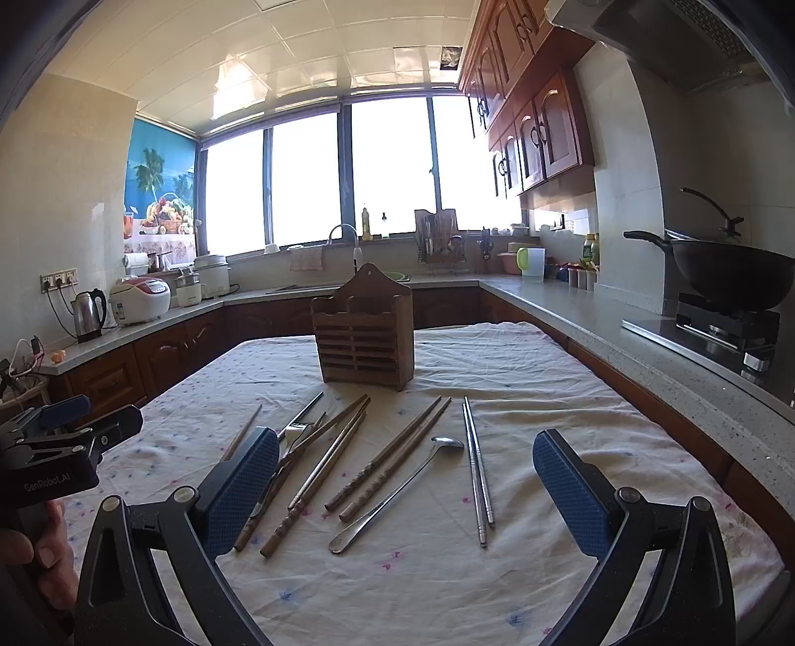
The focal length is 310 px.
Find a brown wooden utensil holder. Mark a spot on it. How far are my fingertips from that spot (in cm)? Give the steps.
Where the fingertips would meet: at (406, 425), depth ≈ 12.9 cm
Brown wooden utensil holder: at (363, 339), depth ≈ 44.6 cm
Ahead = object depth − fingertip depth = 44.6 − 12.9 = 31.7 cm
Right of the fingertips ≈ -5.9 cm
Down from the fingertips ≈ -3.9 cm
Total distance = √(ahead² + right² + down²) = √(31.7² + (-5.9)² + (-3.9)²) = 32.5 cm
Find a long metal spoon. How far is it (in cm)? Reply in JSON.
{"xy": [397, 491], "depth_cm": 24.2}
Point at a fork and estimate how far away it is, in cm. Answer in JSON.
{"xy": [298, 428], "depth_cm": 33.9}
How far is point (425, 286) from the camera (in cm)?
148.5
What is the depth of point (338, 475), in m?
0.27
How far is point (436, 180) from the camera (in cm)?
199.7
